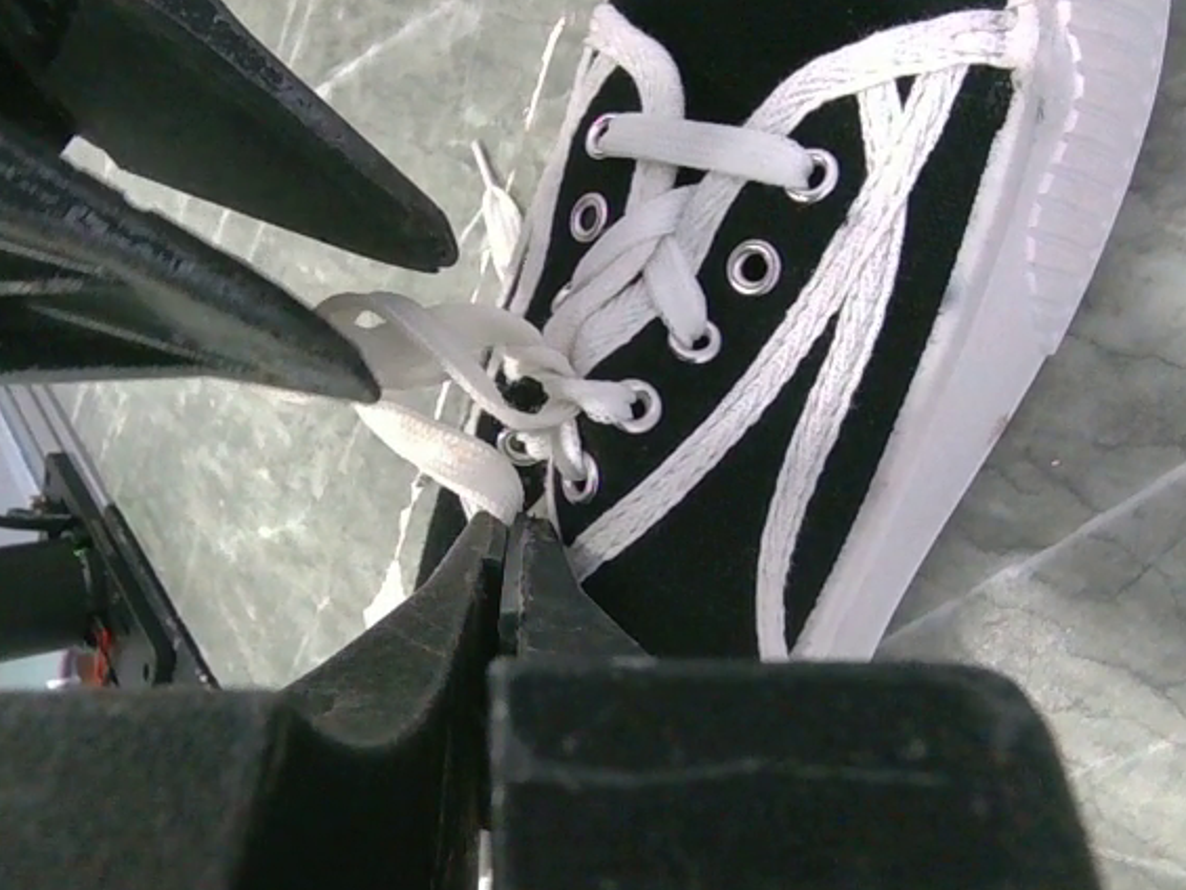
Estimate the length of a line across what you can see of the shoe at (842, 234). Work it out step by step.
Actual size ≈ 9.8 cm
Opposite edges: (589, 34), (1030, 383)
Size in the image = √((1030 - 589)² + (383 - 34)²) = 562 px
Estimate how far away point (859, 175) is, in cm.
13.2
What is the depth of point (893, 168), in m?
0.129
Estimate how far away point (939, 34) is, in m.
0.125
